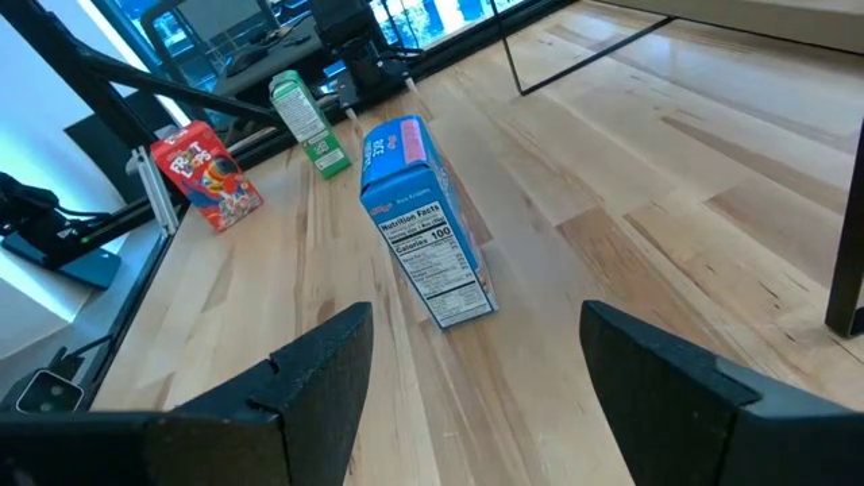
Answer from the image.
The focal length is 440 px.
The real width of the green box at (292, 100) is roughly 4 cm.
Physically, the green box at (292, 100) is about 13 cm in length.
